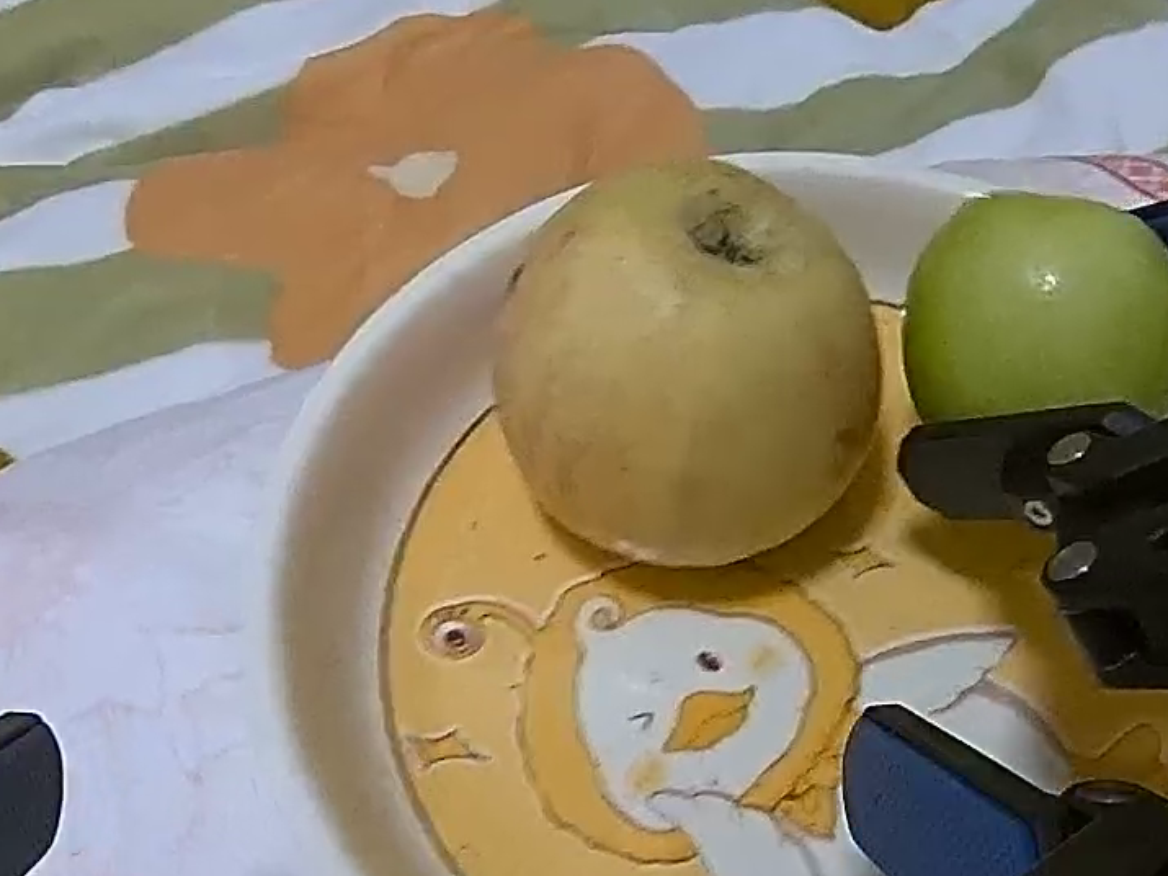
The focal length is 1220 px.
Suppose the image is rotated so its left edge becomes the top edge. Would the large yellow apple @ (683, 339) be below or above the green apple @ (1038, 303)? Above
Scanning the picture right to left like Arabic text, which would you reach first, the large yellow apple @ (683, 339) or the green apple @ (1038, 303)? The green apple
